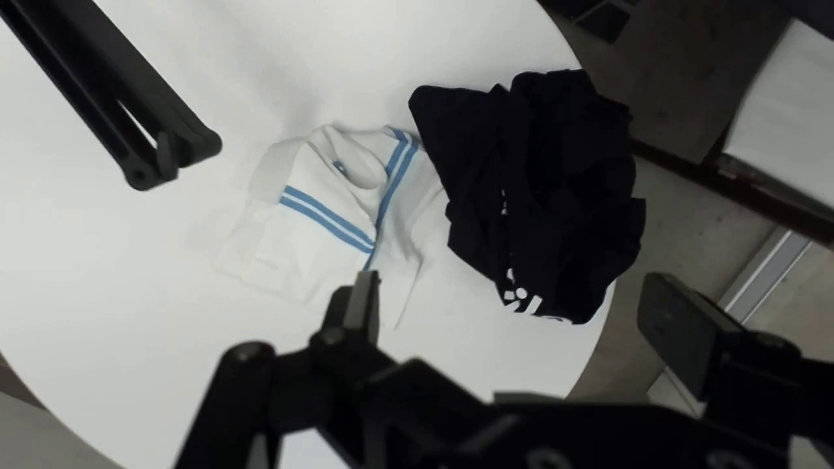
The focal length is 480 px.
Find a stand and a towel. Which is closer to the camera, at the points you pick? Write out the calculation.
Stand: pixel (98, 72), depth: about 35.0 cm
Towel: pixel (326, 240), depth: about 59.7 cm
Compare the depths: 35.0 < 59.7
Closer to the camera: stand
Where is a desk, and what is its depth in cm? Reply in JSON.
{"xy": [98, 280], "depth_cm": 66.7}
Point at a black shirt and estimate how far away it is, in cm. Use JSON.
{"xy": [546, 183], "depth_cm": 51.9}
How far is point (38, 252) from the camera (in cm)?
66.2
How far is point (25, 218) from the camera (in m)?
0.648
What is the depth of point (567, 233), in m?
0.519
